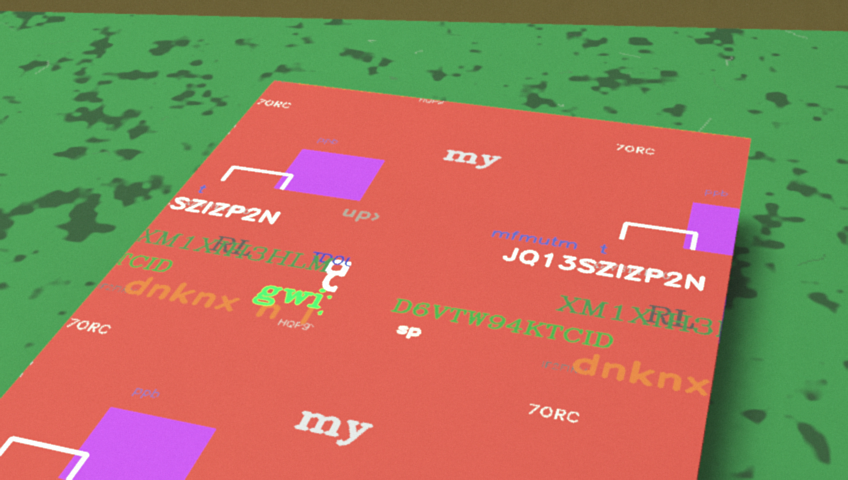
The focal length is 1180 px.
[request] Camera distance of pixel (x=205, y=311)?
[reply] 22.4 centimetres
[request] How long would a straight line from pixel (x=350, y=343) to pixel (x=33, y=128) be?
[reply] 16.0 centimetres
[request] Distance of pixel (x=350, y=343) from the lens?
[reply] 21.5 centimetres
